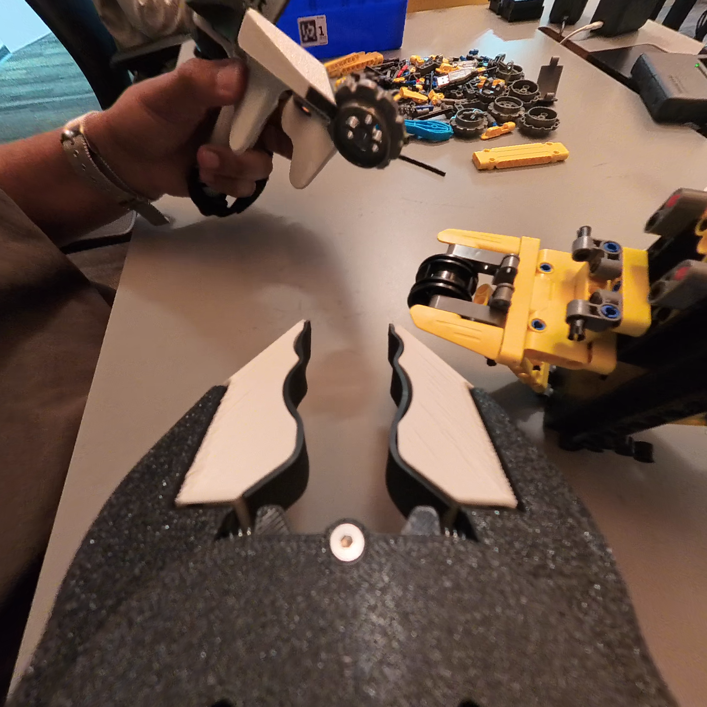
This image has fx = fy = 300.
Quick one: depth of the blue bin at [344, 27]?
~43.1 cm

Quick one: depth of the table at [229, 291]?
~23.3 cm

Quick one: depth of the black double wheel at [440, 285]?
~13.2 cm

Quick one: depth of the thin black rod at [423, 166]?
~30.2 cm

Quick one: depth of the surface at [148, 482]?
~6.6 cm

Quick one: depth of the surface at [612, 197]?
~26.8 cm

